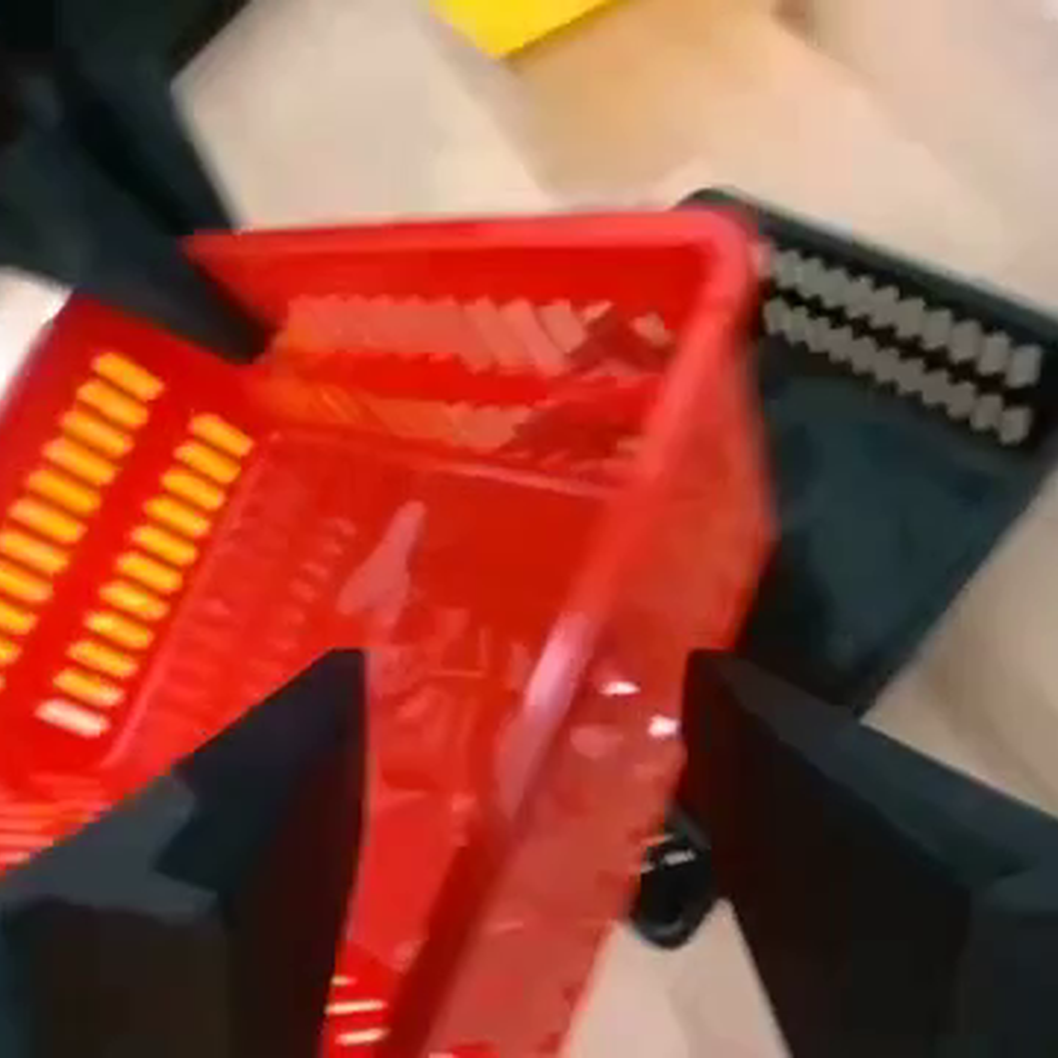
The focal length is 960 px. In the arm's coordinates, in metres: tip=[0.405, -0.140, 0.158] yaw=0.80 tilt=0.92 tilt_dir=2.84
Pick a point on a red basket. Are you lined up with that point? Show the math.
Red basket: pixel (451, 495)
Spot straight below the gripper: (524, 704)
Gap right in the image ≈ -0.037 m
Gap up in the image ≈ 0.060 m
Image right, in the arm's axes = (cos(yaw), sin(yaw)) = (cos(0.80), sin(0.80)) = (0.697, 0.717)
Image up, in the arm's axes = (-sin(yaw), cos(yaw)) = (-0.717, 0.697)
Move = gap right * image right + gap up * image up = -0.037 * (0.697, 0.717) + 0.060 * (-0.717, 0.697) = (-0.069, 0.015) m
New position = tip + move = (0.405, -0.140) + (-0.069, 0.015) = (0.336, -0.125) m
Distance to move = sqrt((-0.069)^2 + 0.015^2) = 0.071 m
Lined up (within 0.02 m)? 0.071 >= 0.02, so no
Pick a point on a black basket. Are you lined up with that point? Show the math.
Black basket: pixel (936, 386)
Spot straight below the gripper: (524, 704)
Gap right in the image ≈ 0.052 m
Gap up in the image ≈ 0.107 m
Image right, in the arm's axes = (cos(yaw), sin(yaw)) = (cos(0.80), sin(0.80)) = (0.697, 0.717)
Image up, in the arm's axes = (-sin(yaw), cos(yaw)) = (-0.717, 0.697)
Move = gap right * image right + gap up * image up = 0.052 * (0.697, 0.717) + 0.107 * (-0.717, 0.697) = (-0.040, 0.112) m
New position = tip + move = (0.405, -0.140) + (-0.040, 0.112) = (0.365, -0.028) m
Distance to move = sqrt((-0.040)^2 + 0.112^2) = 0.119 m
Lined up (within 0.02 m)? 0.119 >= 0.02, so no
